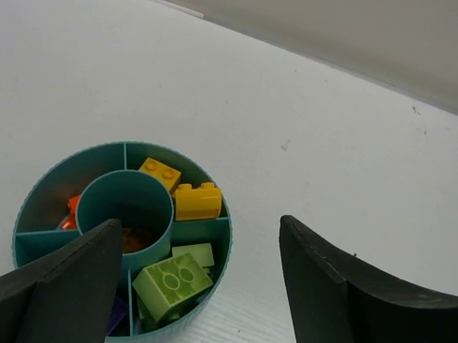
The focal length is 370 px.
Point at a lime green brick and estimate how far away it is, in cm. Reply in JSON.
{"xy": [173, 281], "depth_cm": 25.0}
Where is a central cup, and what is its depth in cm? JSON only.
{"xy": [132, 197], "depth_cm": 27.3}
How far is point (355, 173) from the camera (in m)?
0.438
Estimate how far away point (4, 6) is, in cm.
50.9
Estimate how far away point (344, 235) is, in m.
0.389
